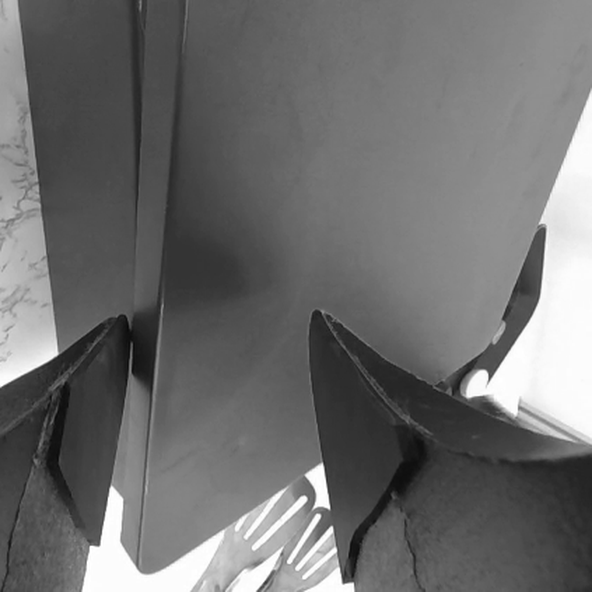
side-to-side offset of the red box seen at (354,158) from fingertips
Right: 39mm.
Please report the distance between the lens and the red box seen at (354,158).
153mm.
